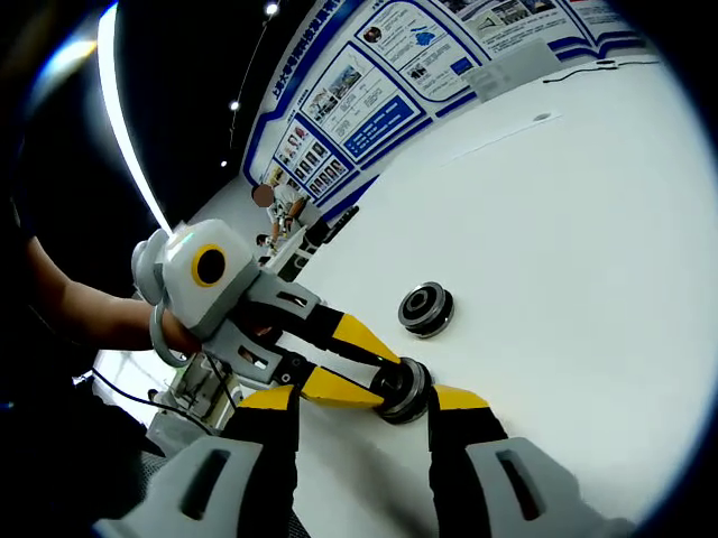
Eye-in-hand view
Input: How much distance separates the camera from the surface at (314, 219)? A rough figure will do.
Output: about 2.48 m
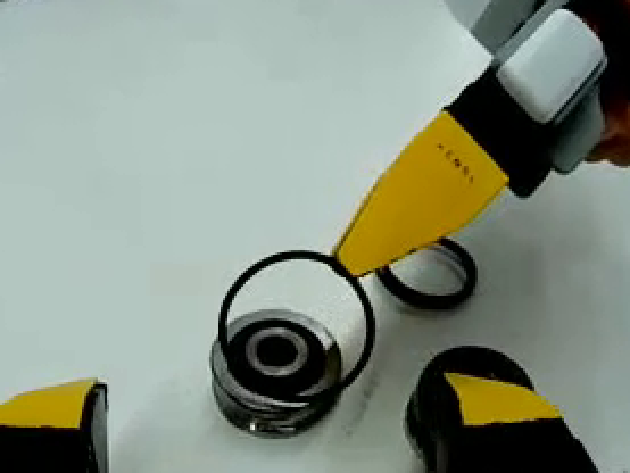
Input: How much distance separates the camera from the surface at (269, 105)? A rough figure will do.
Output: about 0.34 m
